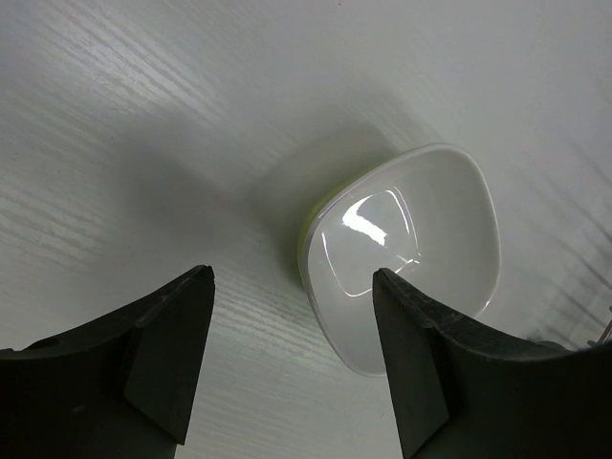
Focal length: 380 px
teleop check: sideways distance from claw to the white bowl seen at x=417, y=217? Right 6.7 cm.
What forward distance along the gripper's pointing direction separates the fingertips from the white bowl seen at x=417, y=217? ~5.8 cm.
